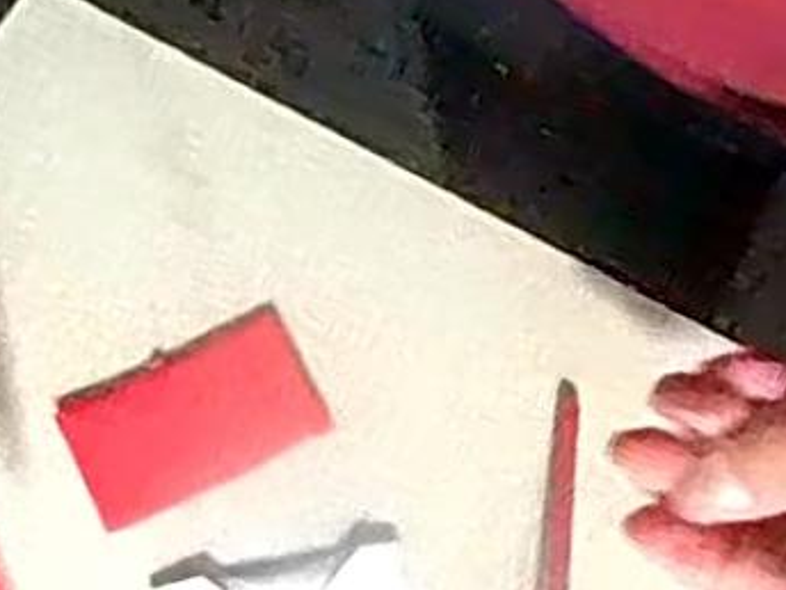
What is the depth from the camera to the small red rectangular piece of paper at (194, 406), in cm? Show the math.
Opposite edges: (76, 469), (305, 362)
Real span across the line of sight ≈ 7.7 cm
Span in the image = sqrt((305 - 76)^2 + (469 - 362)^2) = 253 px
Focal length ≈ 1530 px
Depth = focal length * real span / span in the image = 1530 * 7.7 / 253 = 46.6 cm
